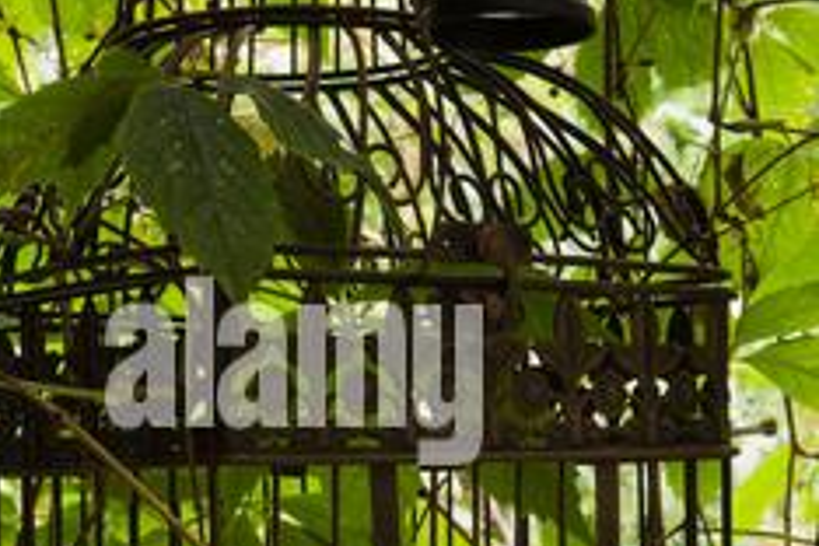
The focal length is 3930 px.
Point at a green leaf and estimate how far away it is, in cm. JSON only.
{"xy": [204, 183], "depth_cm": 126.1}
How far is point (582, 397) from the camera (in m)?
1.520
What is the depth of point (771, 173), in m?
1.993
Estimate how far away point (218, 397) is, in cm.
140.4
